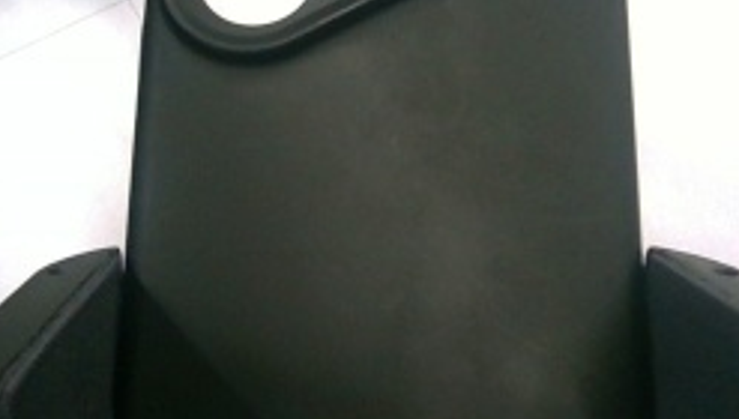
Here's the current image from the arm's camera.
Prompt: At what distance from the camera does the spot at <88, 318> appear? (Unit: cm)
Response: 7.2 centimeters or so.

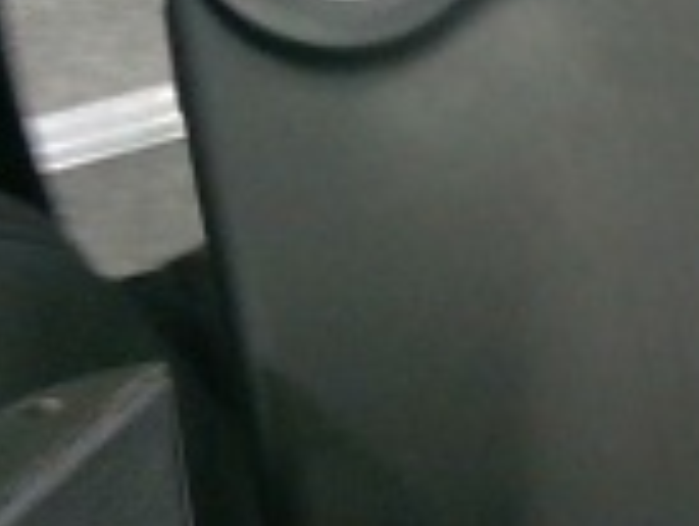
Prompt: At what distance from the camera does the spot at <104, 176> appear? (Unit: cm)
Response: 143.2 centimeters or so.

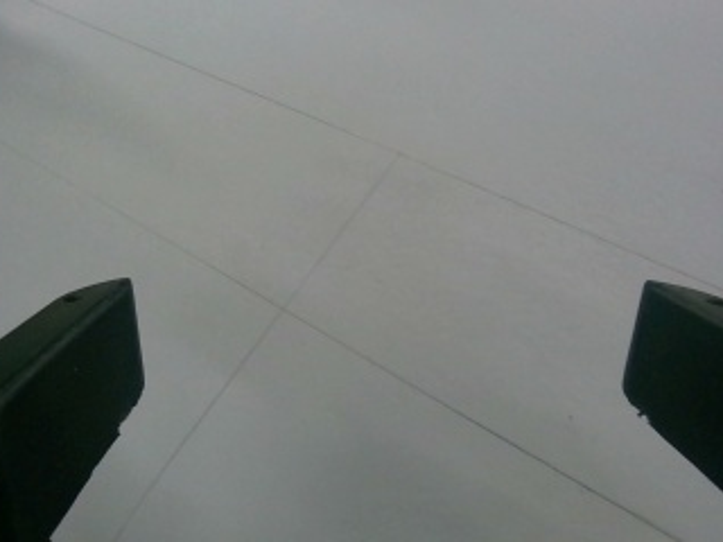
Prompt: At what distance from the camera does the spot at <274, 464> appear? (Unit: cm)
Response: 16.9 centimeters or so.

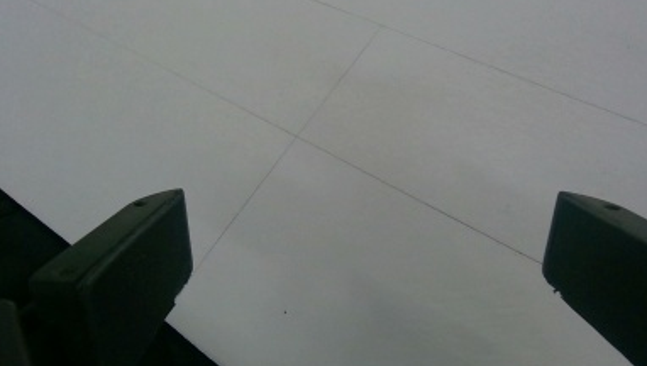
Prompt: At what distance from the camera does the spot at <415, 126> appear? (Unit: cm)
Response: 19.5 centimeters or so.

